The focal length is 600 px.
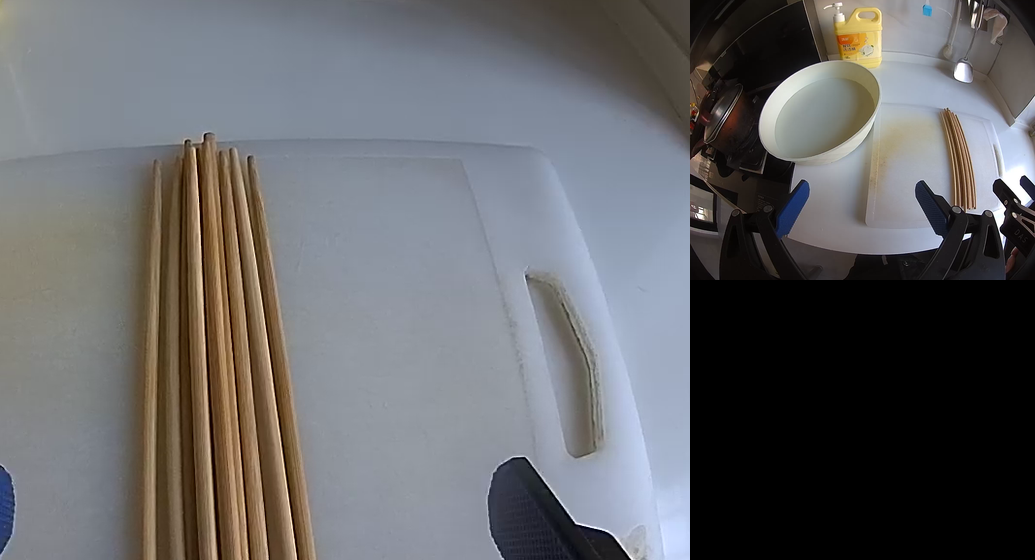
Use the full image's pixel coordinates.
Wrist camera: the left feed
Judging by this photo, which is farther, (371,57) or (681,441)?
(371,57)

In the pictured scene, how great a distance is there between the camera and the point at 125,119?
1.110 feet

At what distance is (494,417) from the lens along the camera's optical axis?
0.252 meters

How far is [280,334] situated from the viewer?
0.838ft

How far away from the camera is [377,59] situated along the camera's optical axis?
393 mm

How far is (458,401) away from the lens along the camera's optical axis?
0.254 metres

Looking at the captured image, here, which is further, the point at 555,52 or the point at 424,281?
the point at 555,52

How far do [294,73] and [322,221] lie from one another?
0.437ft

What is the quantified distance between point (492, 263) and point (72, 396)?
0.685ft

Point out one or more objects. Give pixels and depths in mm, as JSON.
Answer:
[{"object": "white cutting board", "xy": [395, 352], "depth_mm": 263}]

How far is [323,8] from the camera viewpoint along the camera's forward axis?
42.5cm

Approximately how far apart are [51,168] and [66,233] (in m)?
0.050

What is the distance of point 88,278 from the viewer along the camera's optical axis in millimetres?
265

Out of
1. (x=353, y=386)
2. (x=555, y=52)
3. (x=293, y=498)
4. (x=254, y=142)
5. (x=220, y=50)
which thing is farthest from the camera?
(x=555, y=52)

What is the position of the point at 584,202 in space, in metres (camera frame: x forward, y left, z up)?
(0.342, -0.146, 0.048)

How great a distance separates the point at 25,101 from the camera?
34.3 cm

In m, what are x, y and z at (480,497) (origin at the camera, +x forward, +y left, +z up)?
(0.232, -0.058, -0.088)

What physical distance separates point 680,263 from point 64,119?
1.285 ft
